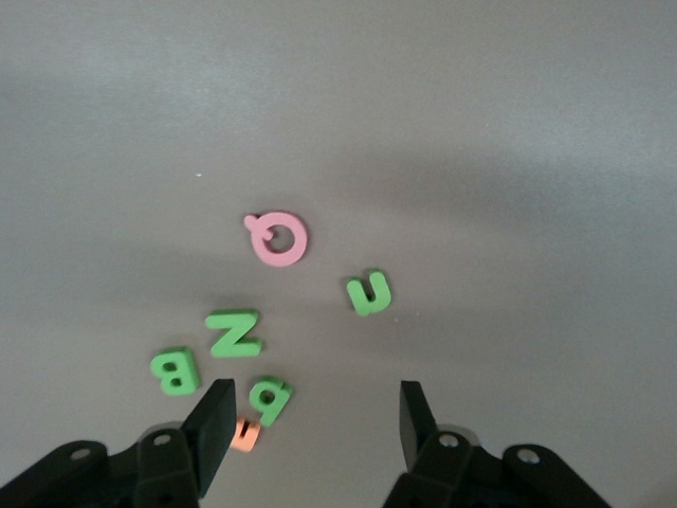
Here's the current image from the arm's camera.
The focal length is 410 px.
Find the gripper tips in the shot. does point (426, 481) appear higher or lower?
Lower.
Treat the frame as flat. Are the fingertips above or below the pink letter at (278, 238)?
Below.
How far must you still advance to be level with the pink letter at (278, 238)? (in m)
0.089 meters.
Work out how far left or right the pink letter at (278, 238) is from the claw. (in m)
0.028 meters to the left.
